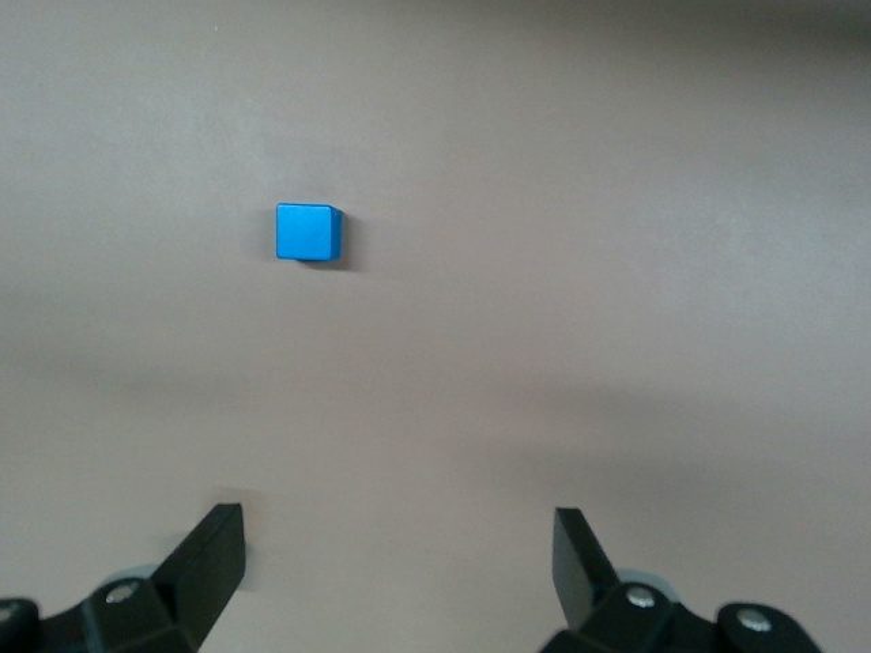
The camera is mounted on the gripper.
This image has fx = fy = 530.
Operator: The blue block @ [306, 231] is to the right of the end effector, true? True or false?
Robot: False
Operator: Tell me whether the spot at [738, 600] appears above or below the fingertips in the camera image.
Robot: The spot at [738, 600] appears below the fingertips in the camera image.
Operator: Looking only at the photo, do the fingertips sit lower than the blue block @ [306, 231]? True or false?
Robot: True.
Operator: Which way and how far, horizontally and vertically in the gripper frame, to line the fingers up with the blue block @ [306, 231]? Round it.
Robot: It's 4 inches left and 4 inches up.
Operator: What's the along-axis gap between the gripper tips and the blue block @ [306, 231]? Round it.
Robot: Around 13 inches forward.
